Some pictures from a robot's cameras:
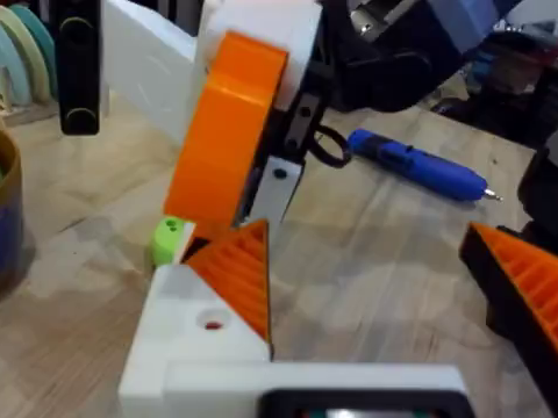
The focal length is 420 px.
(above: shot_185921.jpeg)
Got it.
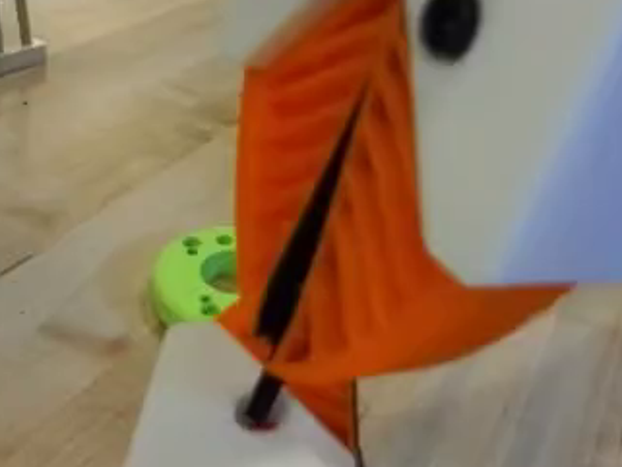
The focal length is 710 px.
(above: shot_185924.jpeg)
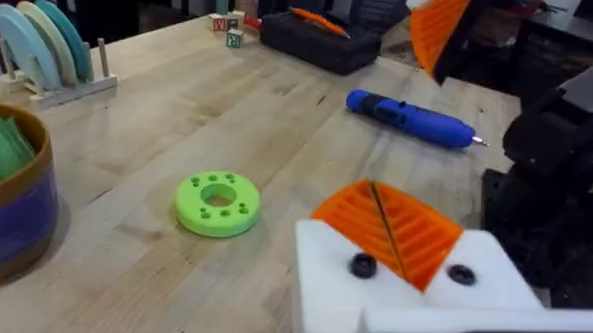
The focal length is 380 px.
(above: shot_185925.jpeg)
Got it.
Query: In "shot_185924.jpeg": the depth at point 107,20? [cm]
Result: 70.2cm
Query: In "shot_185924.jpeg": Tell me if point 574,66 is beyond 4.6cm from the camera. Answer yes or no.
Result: yes
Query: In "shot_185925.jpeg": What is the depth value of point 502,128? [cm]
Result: 70.8cm
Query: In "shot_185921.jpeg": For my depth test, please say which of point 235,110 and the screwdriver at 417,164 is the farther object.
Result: the screwdriver at 417,164
